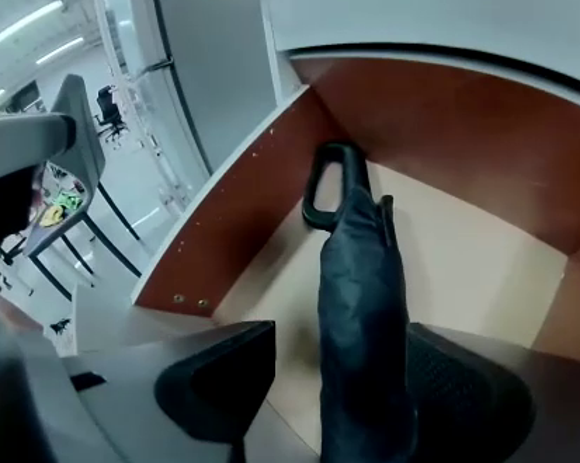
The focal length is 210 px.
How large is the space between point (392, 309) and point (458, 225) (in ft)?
0.347

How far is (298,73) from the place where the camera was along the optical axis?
0.576 feet

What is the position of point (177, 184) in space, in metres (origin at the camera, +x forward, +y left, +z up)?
(0.979, 0.539, 0.214)

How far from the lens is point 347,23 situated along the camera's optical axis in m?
0.092

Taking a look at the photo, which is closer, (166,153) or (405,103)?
(405,103)

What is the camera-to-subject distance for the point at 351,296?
125mm

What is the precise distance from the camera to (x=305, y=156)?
0.224 metres

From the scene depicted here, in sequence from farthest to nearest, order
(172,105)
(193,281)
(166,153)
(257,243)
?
1. (166,153)
2. (172,105)
3. (257,243)
4. (193,281)

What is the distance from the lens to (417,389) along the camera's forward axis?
6.6cm

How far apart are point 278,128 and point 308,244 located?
0.122 metres

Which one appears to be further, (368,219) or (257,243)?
(257,243)

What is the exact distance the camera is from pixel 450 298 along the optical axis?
134 mm

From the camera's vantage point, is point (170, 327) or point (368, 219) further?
point (170, 327)

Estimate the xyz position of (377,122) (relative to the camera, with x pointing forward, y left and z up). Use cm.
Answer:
(16.0, -7.3, 9.6)

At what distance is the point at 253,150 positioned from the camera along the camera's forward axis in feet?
0.623

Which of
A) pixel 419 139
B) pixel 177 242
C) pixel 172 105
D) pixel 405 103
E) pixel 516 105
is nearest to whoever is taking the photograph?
pixel 516 105

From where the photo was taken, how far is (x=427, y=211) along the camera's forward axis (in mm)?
169

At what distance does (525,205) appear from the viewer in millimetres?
94

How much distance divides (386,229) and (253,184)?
133 mm

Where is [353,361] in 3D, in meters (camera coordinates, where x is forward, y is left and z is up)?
(0.110, -0.034, -0.077)

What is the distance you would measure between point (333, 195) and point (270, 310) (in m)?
0.143

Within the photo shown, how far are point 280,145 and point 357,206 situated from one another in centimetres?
10.2

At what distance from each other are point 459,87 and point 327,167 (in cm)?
17.6
